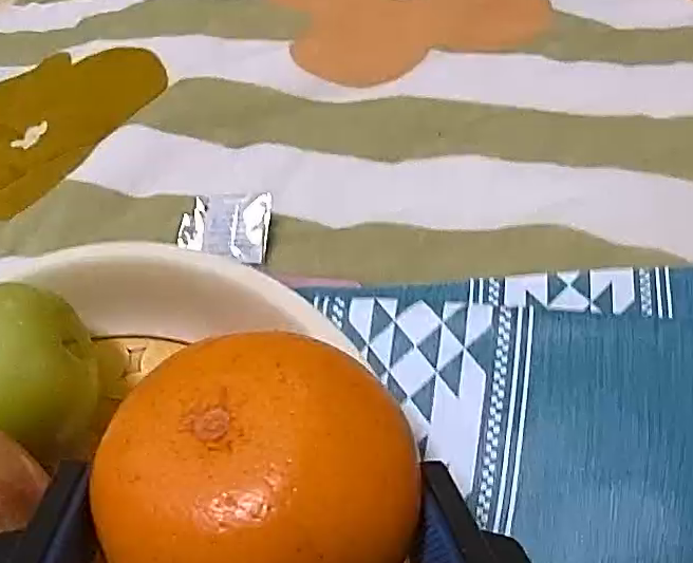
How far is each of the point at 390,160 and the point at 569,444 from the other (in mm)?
363

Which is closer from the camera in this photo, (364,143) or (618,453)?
(618,453)

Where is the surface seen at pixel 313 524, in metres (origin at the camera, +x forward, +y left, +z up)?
(0.087, 0.004, -0.034)

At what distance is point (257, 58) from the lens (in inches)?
22.94

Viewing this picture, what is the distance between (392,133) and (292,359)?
0.435 m

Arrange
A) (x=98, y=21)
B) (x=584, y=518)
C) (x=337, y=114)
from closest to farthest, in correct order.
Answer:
(x=584, y=518) < (x=337, y=114) < (x=98, y=21)

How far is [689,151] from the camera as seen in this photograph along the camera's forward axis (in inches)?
17.33

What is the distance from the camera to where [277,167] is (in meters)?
0.515

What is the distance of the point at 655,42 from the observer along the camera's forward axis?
0.517 m

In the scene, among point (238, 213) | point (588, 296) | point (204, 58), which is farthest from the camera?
point (204, 58)

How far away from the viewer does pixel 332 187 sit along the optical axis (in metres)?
0.497

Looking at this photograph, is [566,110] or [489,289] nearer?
[489,289]

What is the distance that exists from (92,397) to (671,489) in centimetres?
16.4

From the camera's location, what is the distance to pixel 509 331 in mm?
189

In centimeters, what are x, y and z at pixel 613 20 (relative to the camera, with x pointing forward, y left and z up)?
(54.5, -26.0, 24.6)

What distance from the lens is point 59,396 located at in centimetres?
16.0

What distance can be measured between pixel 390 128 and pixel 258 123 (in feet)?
0.376

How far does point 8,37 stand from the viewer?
0.723m

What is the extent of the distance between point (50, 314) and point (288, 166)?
365 mm

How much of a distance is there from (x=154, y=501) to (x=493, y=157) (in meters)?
0.434

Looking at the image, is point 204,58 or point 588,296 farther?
point 204,58

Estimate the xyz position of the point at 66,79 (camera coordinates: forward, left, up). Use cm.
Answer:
(62.1, 29.1, 22.0)

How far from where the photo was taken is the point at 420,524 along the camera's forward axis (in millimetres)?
105
